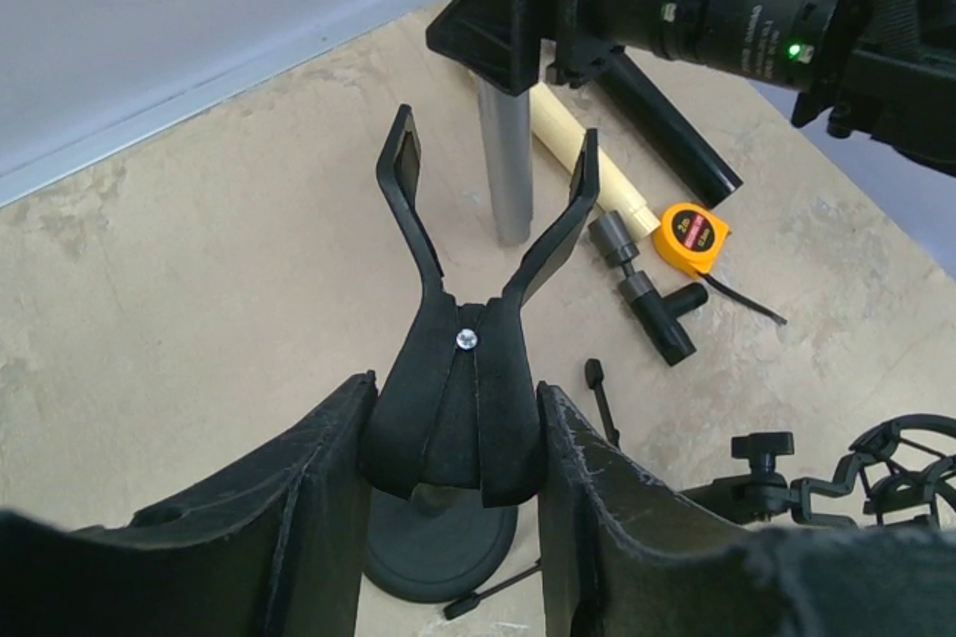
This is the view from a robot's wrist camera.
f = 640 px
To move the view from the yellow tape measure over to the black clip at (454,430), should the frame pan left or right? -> Left.
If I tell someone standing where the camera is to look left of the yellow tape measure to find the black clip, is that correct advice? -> Yes.
